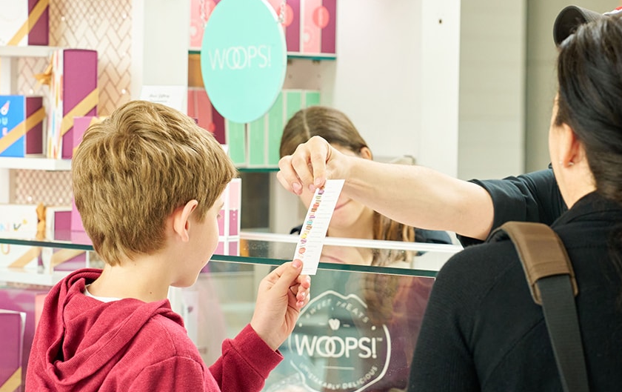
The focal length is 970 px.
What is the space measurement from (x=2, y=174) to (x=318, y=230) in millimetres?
2801

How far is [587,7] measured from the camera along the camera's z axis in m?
5.75

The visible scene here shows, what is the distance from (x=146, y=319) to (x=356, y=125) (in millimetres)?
3283

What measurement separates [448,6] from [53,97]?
6.18ft

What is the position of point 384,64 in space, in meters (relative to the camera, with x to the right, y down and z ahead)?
(0.36, -0.63, 4.67)

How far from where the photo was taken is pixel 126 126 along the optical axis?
1.67 m

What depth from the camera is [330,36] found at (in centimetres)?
490

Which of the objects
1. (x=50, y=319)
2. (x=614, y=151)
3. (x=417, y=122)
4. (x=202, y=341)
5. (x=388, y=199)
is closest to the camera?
(x=614, y=151)

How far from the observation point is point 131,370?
5.00 ft

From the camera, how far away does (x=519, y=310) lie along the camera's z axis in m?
1.16

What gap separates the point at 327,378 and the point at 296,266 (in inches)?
23.0

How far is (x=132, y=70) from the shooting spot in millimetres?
3798

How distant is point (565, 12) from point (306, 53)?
3.23m

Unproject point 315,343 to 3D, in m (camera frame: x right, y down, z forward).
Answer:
(0.01, 0.35, 2.30)

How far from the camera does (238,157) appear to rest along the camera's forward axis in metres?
4.61

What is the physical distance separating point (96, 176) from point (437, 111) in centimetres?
304

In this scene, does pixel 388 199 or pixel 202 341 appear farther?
pixel 202 341

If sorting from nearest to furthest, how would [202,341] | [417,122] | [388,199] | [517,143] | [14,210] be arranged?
[388,199]
[202,341]
[14,210]
[417,122]
[517,143]

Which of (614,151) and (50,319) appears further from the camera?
(50,319)

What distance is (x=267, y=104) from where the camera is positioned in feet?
11.1

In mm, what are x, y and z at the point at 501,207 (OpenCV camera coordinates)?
(398, 25, 2009)

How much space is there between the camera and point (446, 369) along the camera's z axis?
1190 mm

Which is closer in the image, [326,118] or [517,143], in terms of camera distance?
[326,118]
